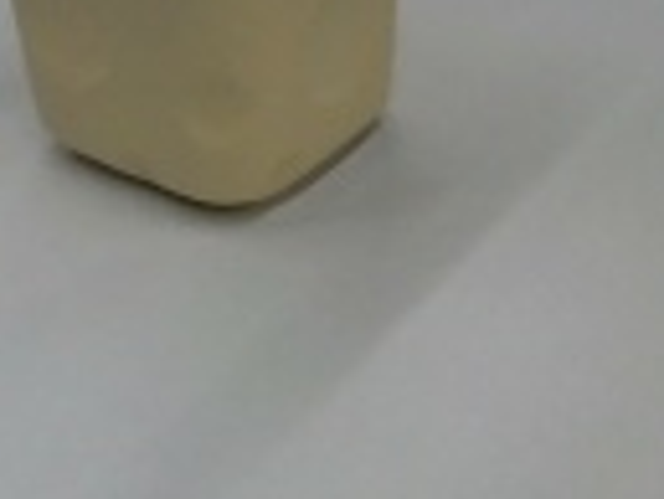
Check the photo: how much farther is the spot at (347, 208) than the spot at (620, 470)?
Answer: 3.0 inches
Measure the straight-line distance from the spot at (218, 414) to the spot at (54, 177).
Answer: 4.2 inches
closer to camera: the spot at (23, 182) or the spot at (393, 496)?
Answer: the spot at (393, 496)
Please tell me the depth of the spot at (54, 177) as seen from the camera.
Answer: 12.5 inches
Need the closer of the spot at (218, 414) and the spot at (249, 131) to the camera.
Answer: the spot at (218, 414)
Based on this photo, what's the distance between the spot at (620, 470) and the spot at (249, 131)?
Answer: 4.8 inches
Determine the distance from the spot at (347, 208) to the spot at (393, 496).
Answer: 4.0 inches
